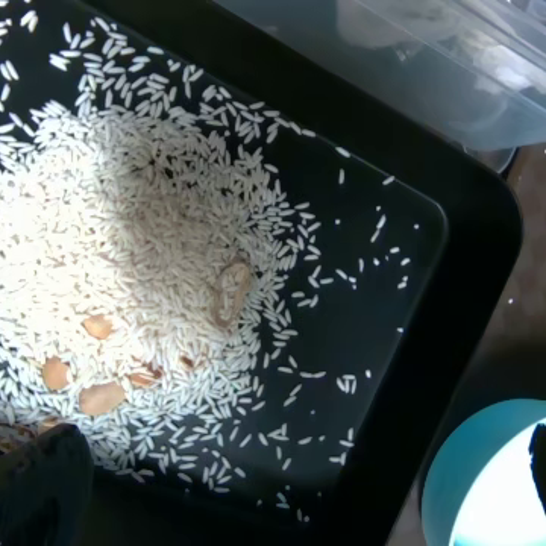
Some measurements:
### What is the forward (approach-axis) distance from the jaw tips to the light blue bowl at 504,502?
10.6 cm

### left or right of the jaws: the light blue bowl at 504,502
right

